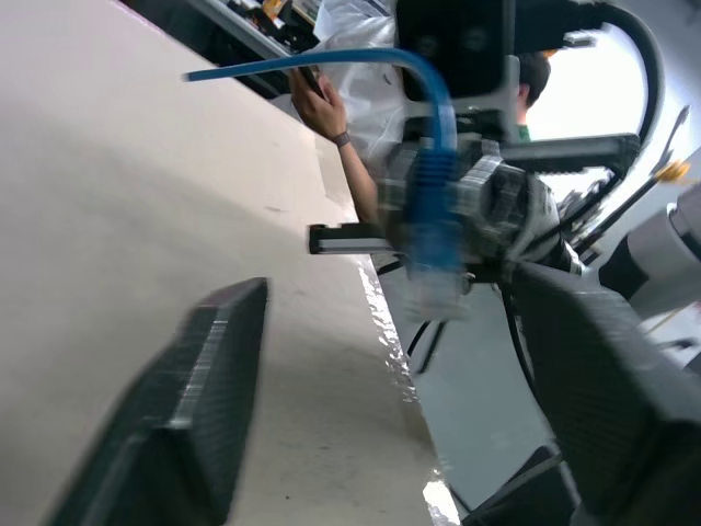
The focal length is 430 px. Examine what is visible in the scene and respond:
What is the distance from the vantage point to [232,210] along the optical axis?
308mm

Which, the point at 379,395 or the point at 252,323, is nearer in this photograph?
the point at 252,323

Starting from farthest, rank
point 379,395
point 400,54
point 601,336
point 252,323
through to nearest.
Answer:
point 379,395, point 400,54, point 252,323, point 601,336

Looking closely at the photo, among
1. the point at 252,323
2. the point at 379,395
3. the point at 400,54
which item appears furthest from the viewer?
the point at 379,395

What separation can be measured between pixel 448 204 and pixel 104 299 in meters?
0.153

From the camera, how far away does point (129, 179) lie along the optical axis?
0.256 m

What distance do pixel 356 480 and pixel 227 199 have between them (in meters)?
0.210

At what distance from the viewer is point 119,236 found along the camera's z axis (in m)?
0.215

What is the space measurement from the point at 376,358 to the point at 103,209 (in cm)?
18.0

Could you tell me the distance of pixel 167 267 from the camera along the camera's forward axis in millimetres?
220

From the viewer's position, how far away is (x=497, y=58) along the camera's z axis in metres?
0.152

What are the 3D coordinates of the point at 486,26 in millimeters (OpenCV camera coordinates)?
(47, -82, 148)

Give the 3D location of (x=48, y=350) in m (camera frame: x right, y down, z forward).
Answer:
(-0.106, 0.030, 0.150)

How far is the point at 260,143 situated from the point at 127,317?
305 mm

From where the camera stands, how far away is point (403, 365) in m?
0.295

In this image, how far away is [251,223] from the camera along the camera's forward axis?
1.020 feet

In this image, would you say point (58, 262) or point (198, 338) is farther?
point (58, 262)

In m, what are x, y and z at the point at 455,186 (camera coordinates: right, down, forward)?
(0.024, -0.018, 0.100)

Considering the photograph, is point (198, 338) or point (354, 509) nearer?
point (198, 338)

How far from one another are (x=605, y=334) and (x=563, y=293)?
0.043 ft

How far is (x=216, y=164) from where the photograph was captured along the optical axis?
1.125ft

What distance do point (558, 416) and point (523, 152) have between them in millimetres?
100

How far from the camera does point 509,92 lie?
0.157 metres
